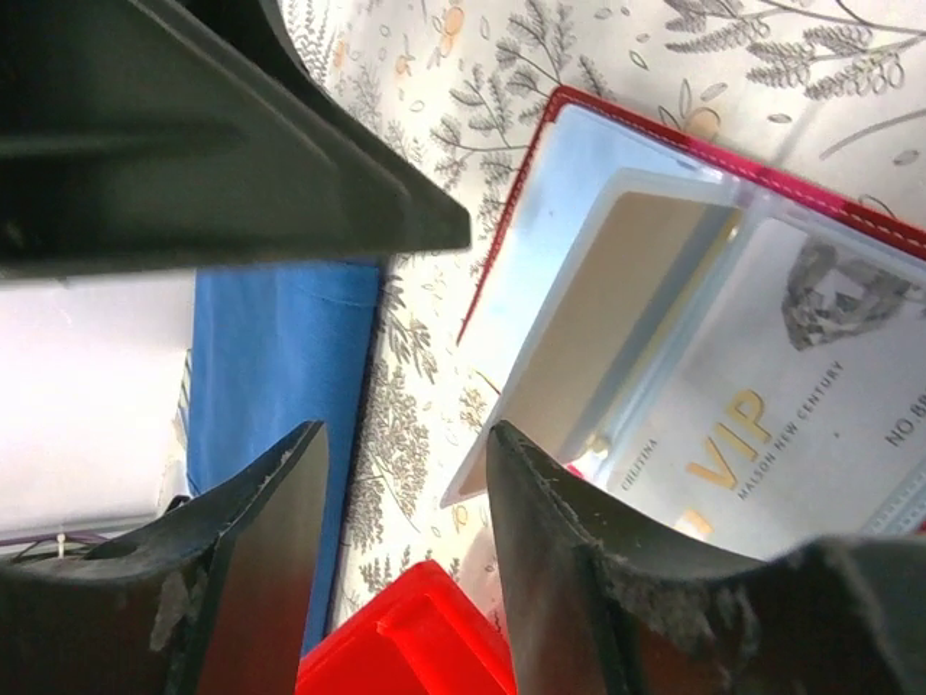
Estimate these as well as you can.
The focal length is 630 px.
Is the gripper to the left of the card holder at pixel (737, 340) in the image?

yes

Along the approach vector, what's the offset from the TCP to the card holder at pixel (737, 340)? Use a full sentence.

The forward offset of the card holder at pixel (737, 340) from the gripper's fingertips along the approach axis is 1.6 centimetres.

